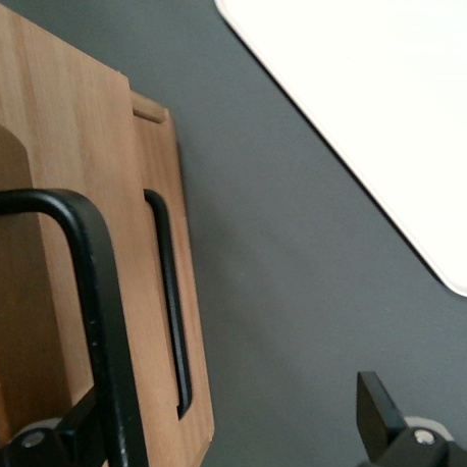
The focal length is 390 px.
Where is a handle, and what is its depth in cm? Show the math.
Pixel: (162, 224)
Opposite edges: (154, 191), (188, 408)
Apparent size = sqrt((188 - 154)**2 + (408 - 191)**2) = 220 px
Real size ~ 15.5 cm
Depth = focal length * real size / apparent size = 390 * 15.5 / 220 = 27.5 cm
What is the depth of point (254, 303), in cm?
40.1
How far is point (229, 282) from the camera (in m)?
0.402
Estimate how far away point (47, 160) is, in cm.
16.2
